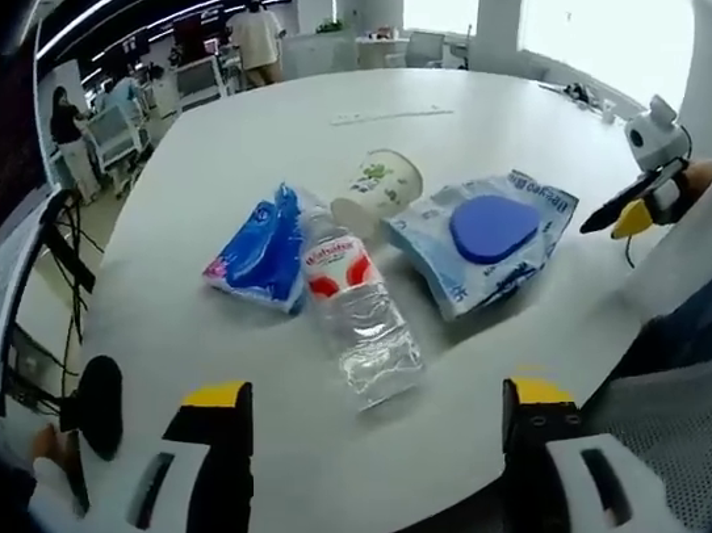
Q: Between the spot at (375, 96) and the spot at (523, 156), how far is it?
A) 0.422 meters B) 1.552 meters C) 2.977 meters D) 0.809 meters
A: A) 0.422 meters
Q: I'd like the distance from the camera to the spot at (248, 189).
A) 0.724 meters B) 0.366 meters C) 0.185 meters D) 0.094 meters
A: B) 0.366 meters
Q: Which has the larger distance to the camera, the spot at (167, 347) or the spot at (562, 117)?
A) the spot at (167, 347) B) the spot at (562, 117)
A: B) the spot at (562, 117)
Q: Give an estimate of the distance between the spot at (248, 189) and the spot at (594, 305).
A) 0.936 meters B) 1.905 meters C) 0.459 meters
A: C) 0.459 meters
Q: Compare the depth of the spot at (594, 305) and the spot at (357, 38). Which is farther?
A) the spot at (357, 38) B) the spot at (594, 305)
A: A) the spot at (357, 38)
Q: Which is further into the scene, the spot at (375, 96) or the spot at (523, 156)?
A) the spot at (523, 156) B) the spot at (375, 96)
A: B) the spot at (375, 96)
